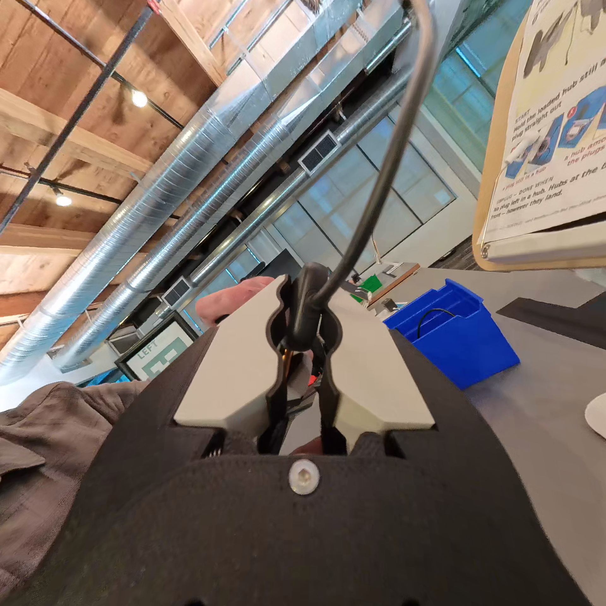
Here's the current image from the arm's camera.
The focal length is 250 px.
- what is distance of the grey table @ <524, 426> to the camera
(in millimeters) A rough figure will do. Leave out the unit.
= 264
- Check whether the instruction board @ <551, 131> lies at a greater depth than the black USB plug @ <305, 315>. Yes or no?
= yes
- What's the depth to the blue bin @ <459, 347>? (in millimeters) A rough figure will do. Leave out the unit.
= 350
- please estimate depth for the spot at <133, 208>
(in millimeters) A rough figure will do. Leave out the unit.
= 2725
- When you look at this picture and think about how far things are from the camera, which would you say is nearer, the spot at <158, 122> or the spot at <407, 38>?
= spot at <158, 122>
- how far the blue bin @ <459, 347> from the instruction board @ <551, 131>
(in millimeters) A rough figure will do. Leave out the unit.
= 252
